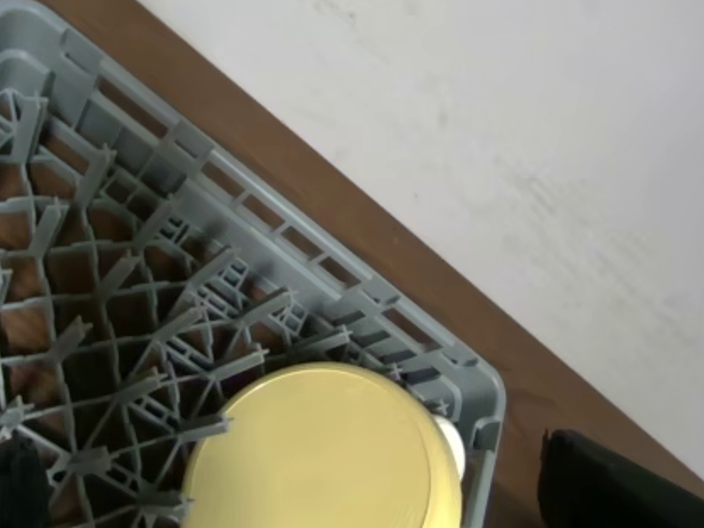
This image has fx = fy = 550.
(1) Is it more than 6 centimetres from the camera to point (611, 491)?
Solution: Yes.
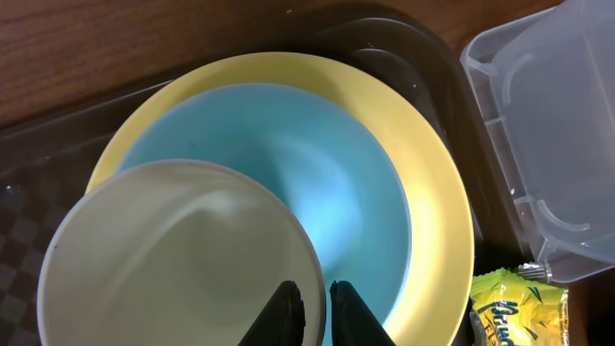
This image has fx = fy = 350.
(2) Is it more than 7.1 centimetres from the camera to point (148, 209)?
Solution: Yes.
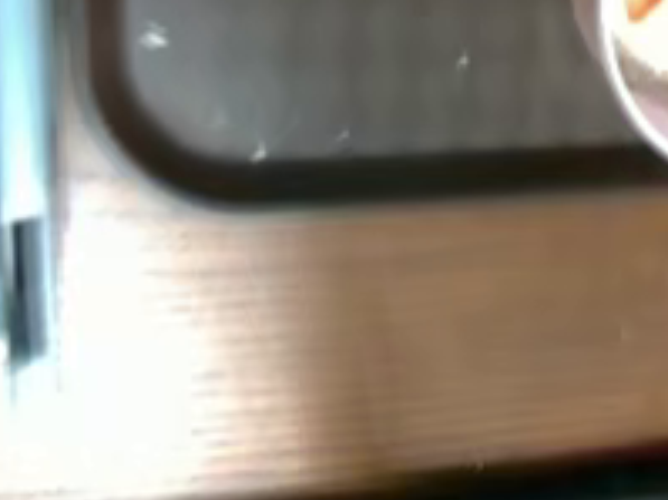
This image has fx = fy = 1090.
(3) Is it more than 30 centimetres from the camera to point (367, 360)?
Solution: Yes.
